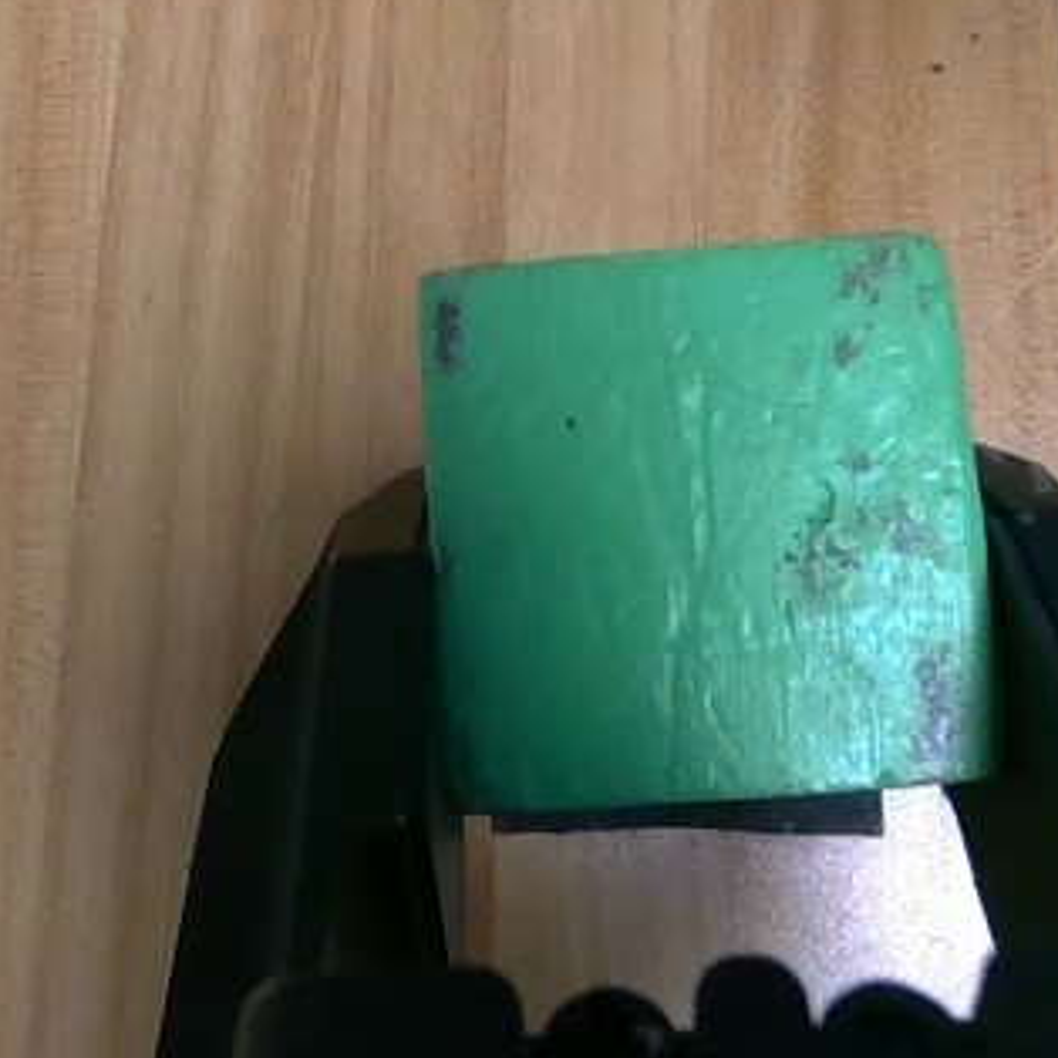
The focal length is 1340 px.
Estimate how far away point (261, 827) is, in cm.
8.5
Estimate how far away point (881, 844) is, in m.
0.166
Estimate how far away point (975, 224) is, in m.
0.185
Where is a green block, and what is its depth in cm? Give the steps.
Position in the image: (709, 507)
Edge pixels: (434, 545), (978, 505)
Apparent span = sqrt((978 - 434)^2 + (545 - 505)^2) = 545 px
True span ≈ 4.0 cm
Depth = focal length * true span / apparent span = 1340 * 4.0 / 545 = 9.8 cm
